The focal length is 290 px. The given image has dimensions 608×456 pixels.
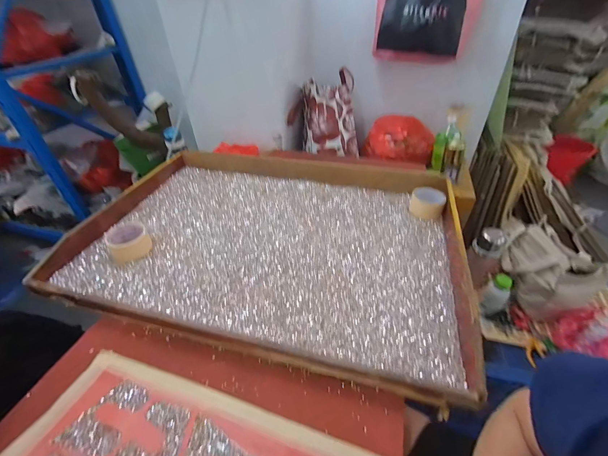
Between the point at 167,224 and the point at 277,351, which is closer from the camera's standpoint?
the point at 277,351

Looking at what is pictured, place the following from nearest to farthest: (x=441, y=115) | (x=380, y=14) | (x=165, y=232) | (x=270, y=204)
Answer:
(x=165, y=232), (x=270, y=204), (x=380, y=14), (x=441, y=115)

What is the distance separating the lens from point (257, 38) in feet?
3.448

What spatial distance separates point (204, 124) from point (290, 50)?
45.7 centimetres

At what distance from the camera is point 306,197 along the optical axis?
0.870 m

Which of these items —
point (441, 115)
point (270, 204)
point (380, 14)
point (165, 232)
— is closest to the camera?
point (165, 232)

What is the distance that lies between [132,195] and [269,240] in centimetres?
47.4

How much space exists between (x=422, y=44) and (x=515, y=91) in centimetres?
102.7

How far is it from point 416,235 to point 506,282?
1.071 ft

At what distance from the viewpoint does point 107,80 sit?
4.904 ft

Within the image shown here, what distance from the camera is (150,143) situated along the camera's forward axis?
1.342 metres

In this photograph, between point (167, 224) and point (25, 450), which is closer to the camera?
point (25, 450)

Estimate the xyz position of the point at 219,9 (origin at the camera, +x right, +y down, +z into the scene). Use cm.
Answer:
(-27.3, -70.4, 93.9)

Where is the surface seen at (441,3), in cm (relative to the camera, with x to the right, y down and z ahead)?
(46.0, -75.4, 97.5)

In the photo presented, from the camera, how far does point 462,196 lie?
1.093 m

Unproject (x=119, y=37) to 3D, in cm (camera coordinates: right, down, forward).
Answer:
(-90.7, -93.8, 142.7)

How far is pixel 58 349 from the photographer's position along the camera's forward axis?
693 mm

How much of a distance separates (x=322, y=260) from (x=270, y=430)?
1.148 feet

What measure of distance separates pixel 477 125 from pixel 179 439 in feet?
4.862

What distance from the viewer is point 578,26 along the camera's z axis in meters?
1.331

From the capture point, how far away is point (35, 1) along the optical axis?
137.0 cm

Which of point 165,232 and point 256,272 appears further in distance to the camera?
point 165,232

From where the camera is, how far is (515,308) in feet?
2.848
